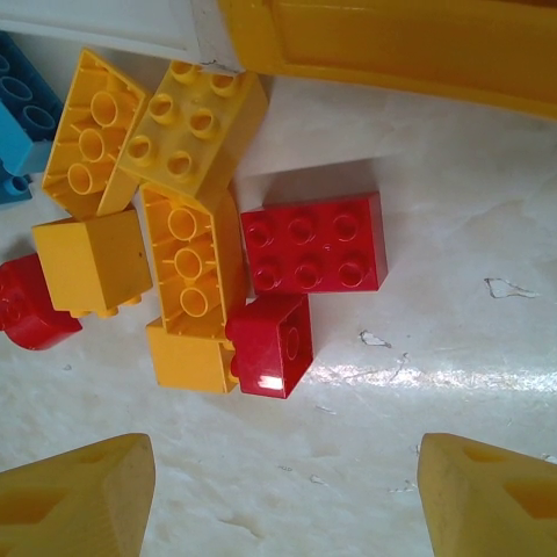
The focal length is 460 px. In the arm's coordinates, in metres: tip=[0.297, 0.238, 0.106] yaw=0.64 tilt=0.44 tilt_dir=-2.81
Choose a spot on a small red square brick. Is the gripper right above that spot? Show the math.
Small red square brick: pixel (272, 345)
Where the gripper would land: (385, 302)
Gap right in the image ~ -0.033 m
Gap up in the image ~ -0.011 m
Image right, in the arm's axes = (cos(yaw), sin(yaw)) = (cos(0.64), sin(0.64)) = (0.802, 0.597)
Image up, in the arm's axes = (-sin(yaw), cos(yaw)) = (-0.597, 0.802)
Move = gap right * image right + gap up * image up = -0.033 * (0.802, 0.597) + (-0.011) * (-0.597, 0.802) = (-0.020, -0.029) m
New position = tip + move = (0.297, 0.238) + (-0.020, -0.029) = (0.277, 0.209) m
Length of the move = sqrt((-0.020)**2 + (-0.029)**2) = 0.035 m
Lined up (within 0.02 m)? 0.035 >= 0.02, so no
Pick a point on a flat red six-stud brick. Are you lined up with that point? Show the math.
Flat red six-stud brick: pixel (312, 244)
Where the gripper would land: (385, 302)
Gap right in the image ~ -0.022 m
Gap up in the image ~ 0.025 m
Image right, in the arm's axes = (cos(yaw), sin(yaw)) = (cos(0.64), sin(0.64)) = (0.802, 0.597)
Image up, in the arm's axes = (-sin(yaw), cos(yaw)) = (-0.597, 0.802)
Move = gap right * image right + gap up * image up = -0.022 * (0.802, 0.597) + 0.025 * (-0.597, 0.802) = (-0.033, 0.007) m
New position = tip + move = (0.297, 0.238) + (-0.033, 0.007) = (0.264, 0.245) m
Length of the move = sqrt((-0.033)**2 + 0.007**2) = 0.034 m
Lined up (within 0.02 m)? 0.034 >= 0.02, so no
